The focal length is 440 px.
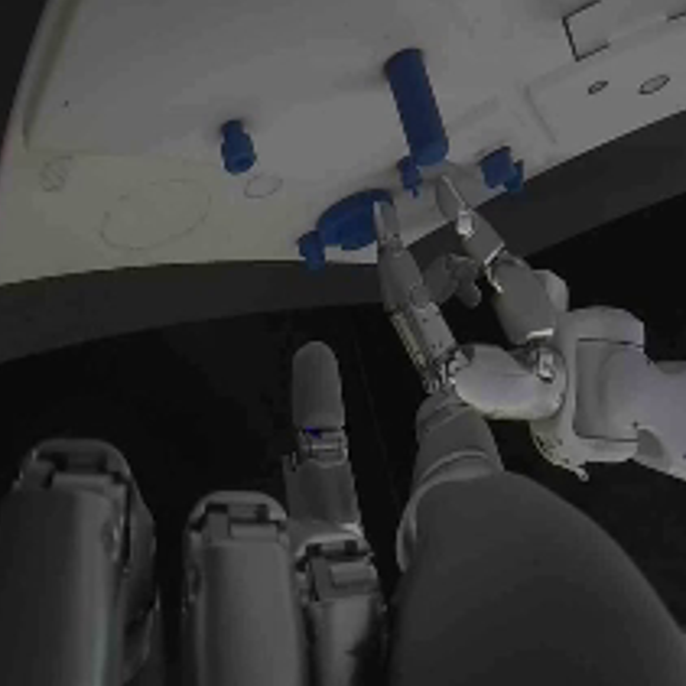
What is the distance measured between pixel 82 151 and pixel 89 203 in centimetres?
5.9

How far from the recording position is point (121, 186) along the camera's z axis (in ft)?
0.659

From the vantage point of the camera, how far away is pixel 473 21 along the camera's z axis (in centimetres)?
17.6

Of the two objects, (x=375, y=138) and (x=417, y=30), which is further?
(x=375, y=138)

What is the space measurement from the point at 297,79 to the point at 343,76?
20 millimetres

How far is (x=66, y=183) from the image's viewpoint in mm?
178

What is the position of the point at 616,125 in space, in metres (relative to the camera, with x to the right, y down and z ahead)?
(0.211, -0.154, 0.304)

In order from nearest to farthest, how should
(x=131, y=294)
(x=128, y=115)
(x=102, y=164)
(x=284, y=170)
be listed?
(x=128, y=115) < (x=102, y=164) < (x=284, y=170) < (x=131, y=294)

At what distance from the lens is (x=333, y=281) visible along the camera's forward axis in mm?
519

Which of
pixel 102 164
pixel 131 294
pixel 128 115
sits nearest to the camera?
pixel 128 115

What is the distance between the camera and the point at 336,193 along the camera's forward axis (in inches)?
11.95

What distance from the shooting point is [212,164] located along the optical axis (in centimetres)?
21.7

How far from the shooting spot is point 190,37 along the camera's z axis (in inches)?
5.02

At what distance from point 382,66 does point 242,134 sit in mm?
61

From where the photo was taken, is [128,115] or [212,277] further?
[212,277]

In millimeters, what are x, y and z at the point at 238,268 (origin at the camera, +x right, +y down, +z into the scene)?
(-88, -52, 372)

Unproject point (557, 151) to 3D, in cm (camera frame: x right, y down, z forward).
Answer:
(17.4, -13.8, 33.7)

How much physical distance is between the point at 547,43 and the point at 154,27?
0.606 feet

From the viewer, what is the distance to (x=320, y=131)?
0.209 metres

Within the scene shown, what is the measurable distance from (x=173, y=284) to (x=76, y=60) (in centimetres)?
23.7

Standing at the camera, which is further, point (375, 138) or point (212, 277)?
point (212, 277)

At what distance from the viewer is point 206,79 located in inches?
5.78

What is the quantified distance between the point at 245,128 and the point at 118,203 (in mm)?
77
